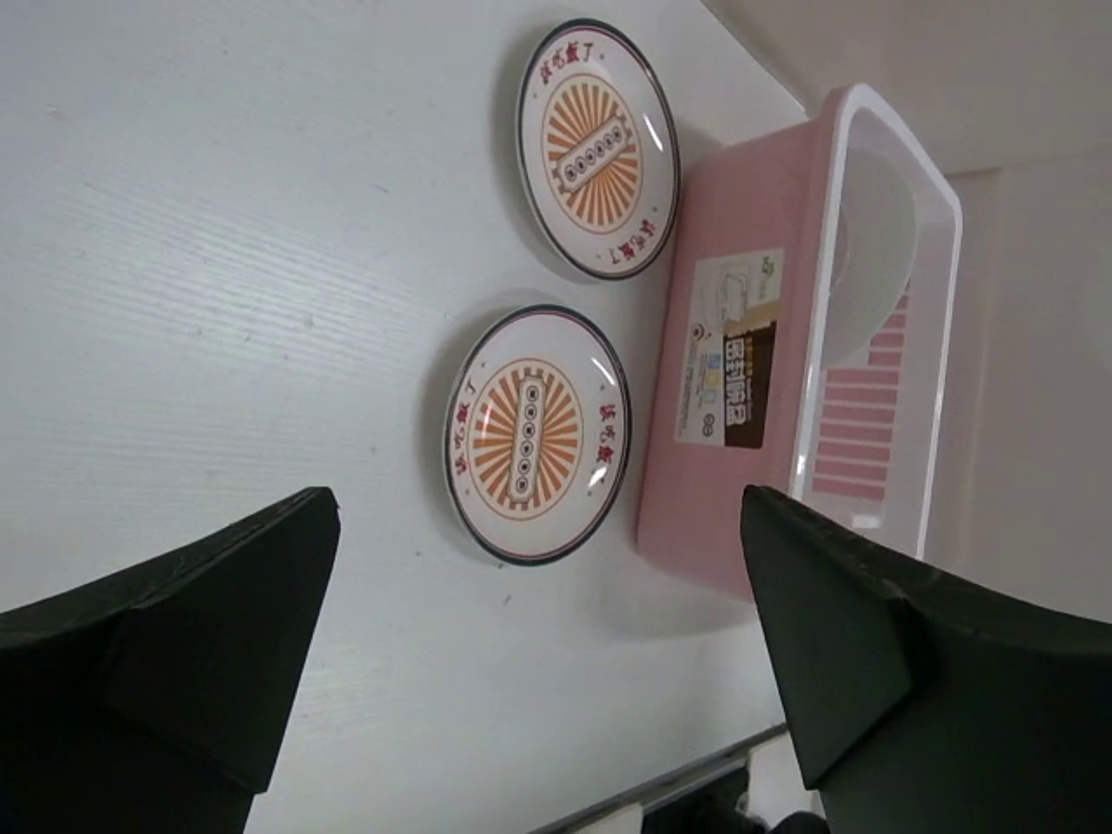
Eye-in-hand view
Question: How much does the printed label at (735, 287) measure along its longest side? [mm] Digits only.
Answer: 148

